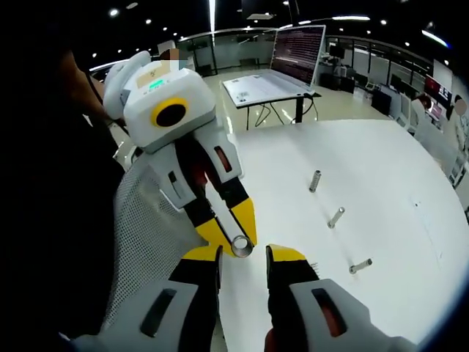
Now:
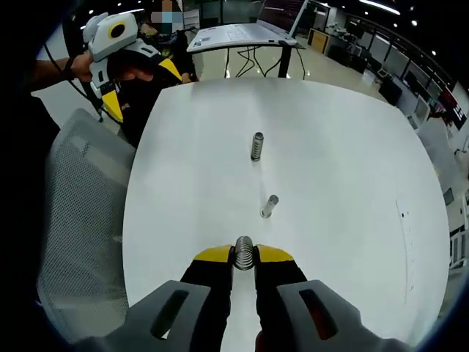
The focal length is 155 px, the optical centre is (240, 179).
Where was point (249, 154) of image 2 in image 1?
[307, 187]
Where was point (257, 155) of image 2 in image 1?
[315, 186]
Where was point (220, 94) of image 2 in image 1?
[264, 143]
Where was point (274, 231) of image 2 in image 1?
[339, 235]
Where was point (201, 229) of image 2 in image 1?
[291, 246]
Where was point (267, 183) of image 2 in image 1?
[326, 205]
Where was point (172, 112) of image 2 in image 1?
hidden
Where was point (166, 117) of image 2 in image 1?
hidden
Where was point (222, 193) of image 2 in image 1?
[298, 218]
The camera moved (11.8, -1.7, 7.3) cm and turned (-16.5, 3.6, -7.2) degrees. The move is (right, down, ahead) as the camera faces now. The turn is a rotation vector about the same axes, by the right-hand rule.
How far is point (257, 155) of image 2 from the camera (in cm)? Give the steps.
In image 1: (315, 186)
Lens distortion: too large to triangulate
Depth ≈ 24.7 cm
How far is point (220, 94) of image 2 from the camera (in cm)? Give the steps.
In image 1: (264, 143)
Lens distortion: too large to triangulate
Depth ≈ 35.4 cm
